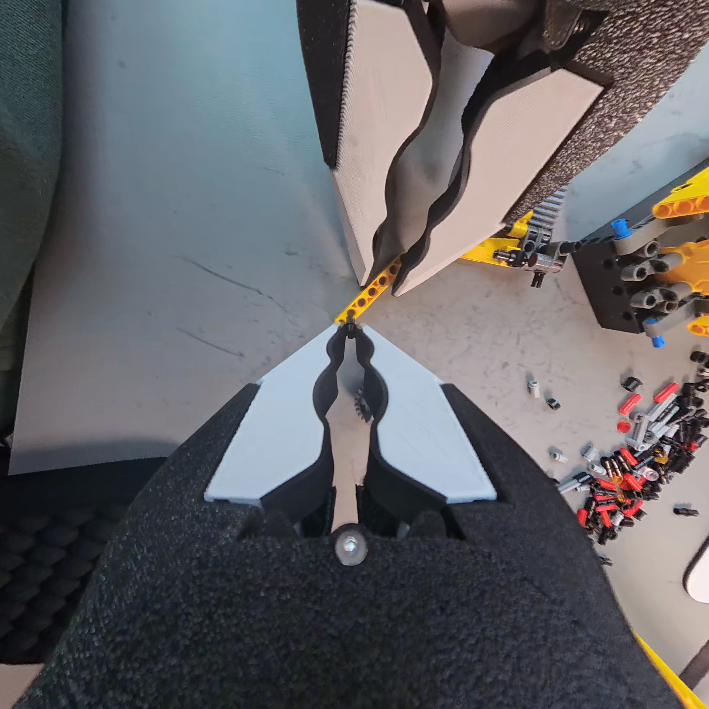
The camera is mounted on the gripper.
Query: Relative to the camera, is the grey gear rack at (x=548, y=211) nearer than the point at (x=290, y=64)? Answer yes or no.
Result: No
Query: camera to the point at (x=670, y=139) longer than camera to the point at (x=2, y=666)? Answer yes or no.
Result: No
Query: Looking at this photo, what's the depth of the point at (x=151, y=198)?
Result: Approx. 0.144 m
